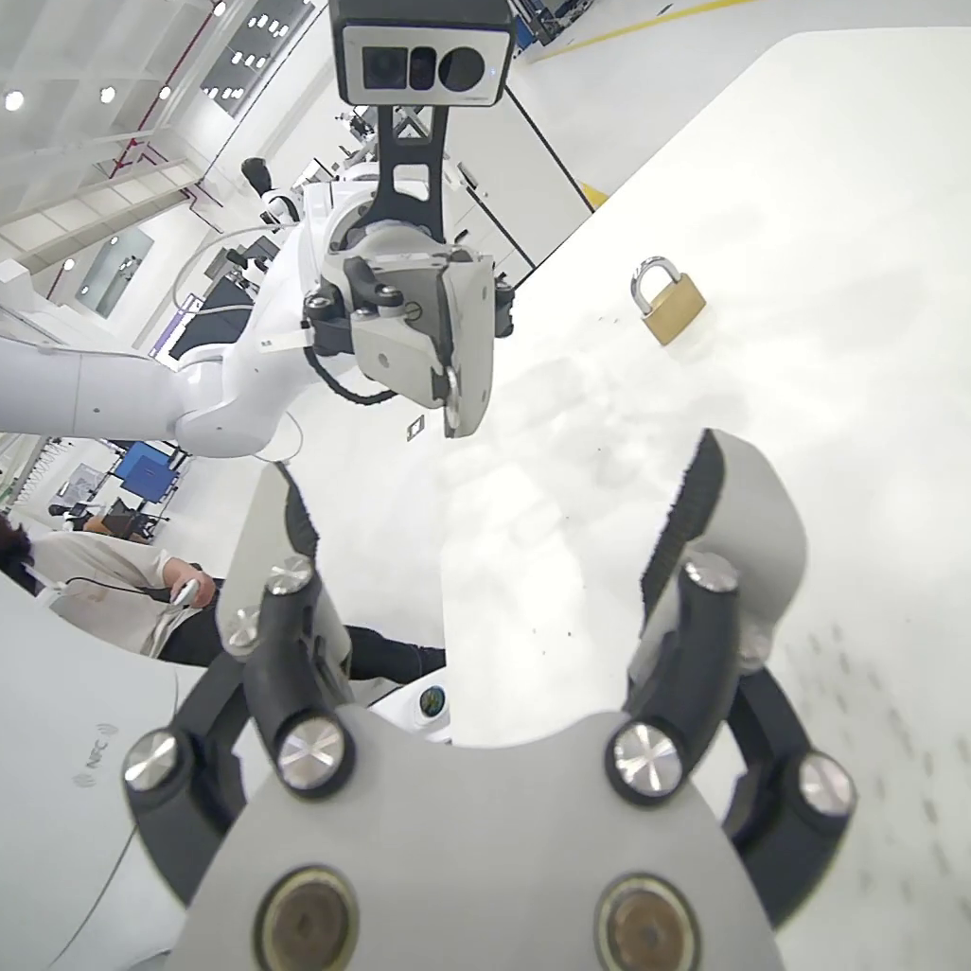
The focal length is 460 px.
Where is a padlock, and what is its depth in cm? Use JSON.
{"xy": [679, 303], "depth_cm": 33.9}
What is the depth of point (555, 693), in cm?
26.1
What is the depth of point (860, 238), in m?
0.271
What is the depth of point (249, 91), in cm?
474.3
